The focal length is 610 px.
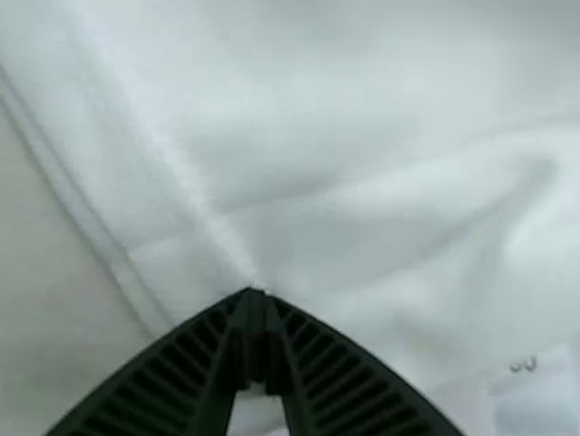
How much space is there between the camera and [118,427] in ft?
0.280

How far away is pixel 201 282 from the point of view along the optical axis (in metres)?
0.127

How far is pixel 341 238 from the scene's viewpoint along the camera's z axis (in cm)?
12.5

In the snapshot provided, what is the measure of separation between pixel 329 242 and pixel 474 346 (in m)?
0.037

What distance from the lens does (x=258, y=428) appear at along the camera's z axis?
0.133 metres

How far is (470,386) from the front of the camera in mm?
127

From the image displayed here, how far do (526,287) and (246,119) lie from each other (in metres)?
0.066

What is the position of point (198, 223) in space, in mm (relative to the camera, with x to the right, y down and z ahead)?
(-19, 1, 125)

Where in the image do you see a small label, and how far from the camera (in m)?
(534,394), 0.126 m

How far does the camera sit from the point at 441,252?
0.415 feet

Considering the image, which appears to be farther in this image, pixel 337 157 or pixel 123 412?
pixel 337 157

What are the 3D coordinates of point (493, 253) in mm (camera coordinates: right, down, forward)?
(41, 7, 125)

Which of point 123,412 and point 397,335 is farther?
point 397,335

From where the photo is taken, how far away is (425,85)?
11.4 cm

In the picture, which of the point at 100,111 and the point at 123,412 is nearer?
the point at 123,412

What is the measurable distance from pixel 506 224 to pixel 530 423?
0.041 m

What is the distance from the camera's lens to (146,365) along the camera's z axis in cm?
9.8

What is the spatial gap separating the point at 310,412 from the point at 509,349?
5.5 centimetres
